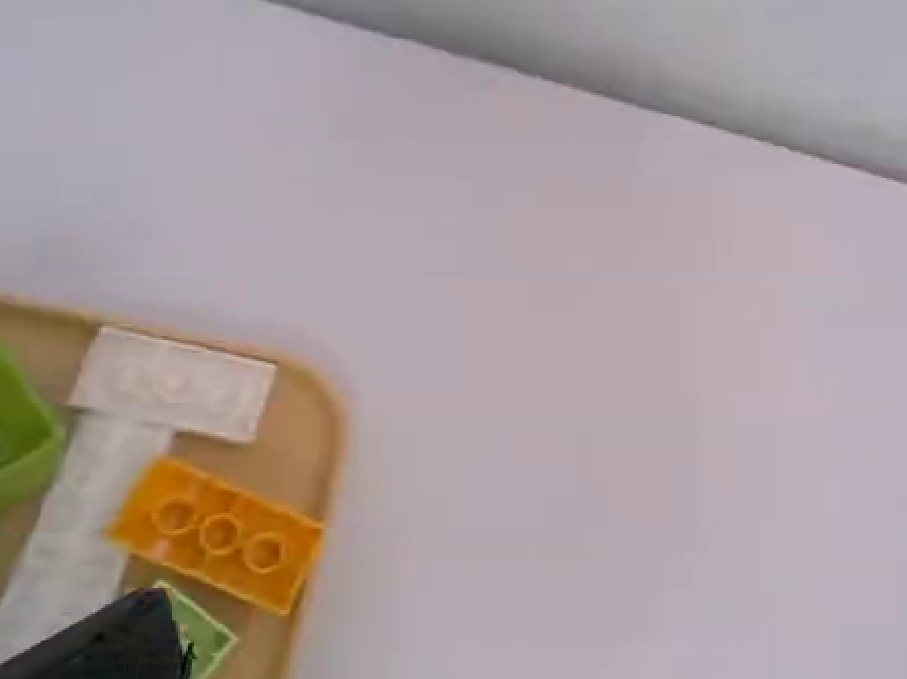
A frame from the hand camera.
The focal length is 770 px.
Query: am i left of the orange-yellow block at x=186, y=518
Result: No
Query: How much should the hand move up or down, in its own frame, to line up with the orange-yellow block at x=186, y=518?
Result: Down: 9.6 cm
